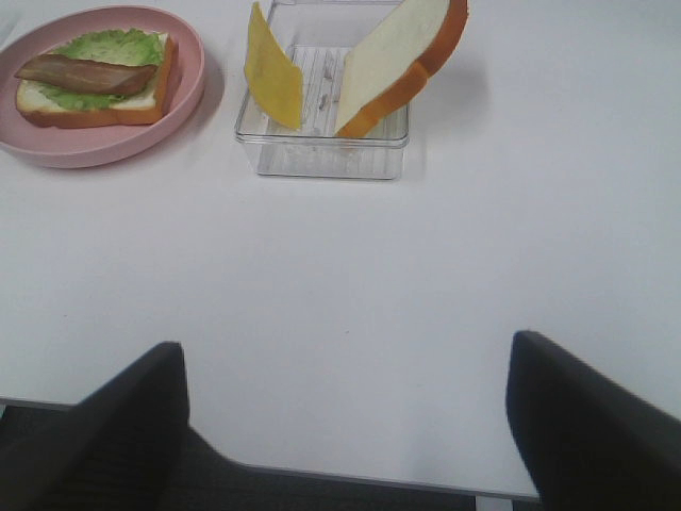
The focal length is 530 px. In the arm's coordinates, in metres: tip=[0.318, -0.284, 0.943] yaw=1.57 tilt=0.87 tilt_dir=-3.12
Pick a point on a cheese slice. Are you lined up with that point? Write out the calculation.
Cheese slice: at (272, 77)
Going straight down, the gripper lands at: (338, 471)
Gap right in the picture ≈ -0.056 m
Gap up in the picture ≈ 0.311 m
Picture right, in the arm's axes = (cos(yaw), sin(yaw)) = (cos(1.57), sin(1.57)) = (0.001, 1.000)
Picture up, in the arm's axes = (-sin(yaw), cos(yaw)) = (-1.000, 0.001)
Move = gap right * picture right + gap up * picture up = -0.056 * (0.001, 1.000) + 0.311 * (-1.000, 0.001) = (-0.311, -0.056) m
New position = tip + move = (0.318, -0.284) + (-0.311, -0.056) = (0.007, -0.340) m
Length of the move = sqrt((-0.311)^2 + (-0.056)^2) = 0.316 m
Lined up (within 0.02 m)? 0.316 >= 0.02, so no
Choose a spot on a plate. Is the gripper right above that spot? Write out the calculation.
Plate: at (60, 148)
Going straight down, the gripper lands at: (338, 471)
Gap right in the picture ≈ -0.240 m
Gap up in the picture ≈ 0.262 m
Picture right, in the arm's axes = (cos(yaw), sin(yaw)) = (cos(1.57), sin(1.57)) = (0.001, 1.000)
Picture up, in the arm's axes = (-sin(yaw), cos(yaw)) = (-1.000, 0.001)
Move = gap right * picture right + gap up * picture up = -0.240 * (0.001, 1.000) + 0.262 * (-1.000, 0.001) = (-0.262, -0.240) m
New position = tip + move = (0.318, -0.284) + (-0.262, -0.240) = (0.056, -0.524) m
Length of the move = sqrt((-0.262)^2 + (-0.240)^2) = 0.355 m
Lined up (within 0.02 m)? 0.355 >= 0.02, so no
